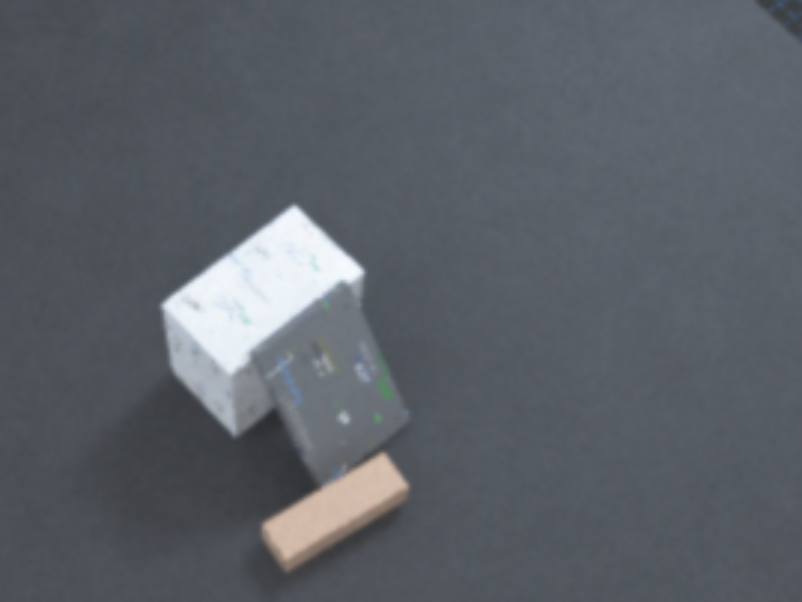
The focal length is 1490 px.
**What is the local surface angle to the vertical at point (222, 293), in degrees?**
90°

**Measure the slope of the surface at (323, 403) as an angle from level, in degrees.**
56°

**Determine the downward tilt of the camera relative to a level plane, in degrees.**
60°

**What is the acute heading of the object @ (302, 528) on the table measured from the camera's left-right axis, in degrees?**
34°

